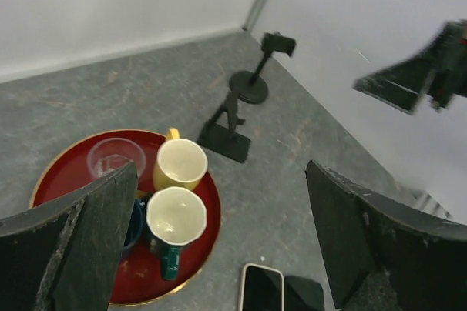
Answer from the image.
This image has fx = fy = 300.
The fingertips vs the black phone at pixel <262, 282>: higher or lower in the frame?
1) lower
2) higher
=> 2
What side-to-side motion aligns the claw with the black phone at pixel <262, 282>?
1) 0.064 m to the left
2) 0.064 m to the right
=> 2
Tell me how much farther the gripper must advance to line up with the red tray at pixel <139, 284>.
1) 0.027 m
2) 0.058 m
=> 1
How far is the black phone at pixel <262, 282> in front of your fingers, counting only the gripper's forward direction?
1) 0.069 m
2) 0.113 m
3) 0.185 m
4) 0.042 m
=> 4
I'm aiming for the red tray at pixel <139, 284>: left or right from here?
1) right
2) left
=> 2
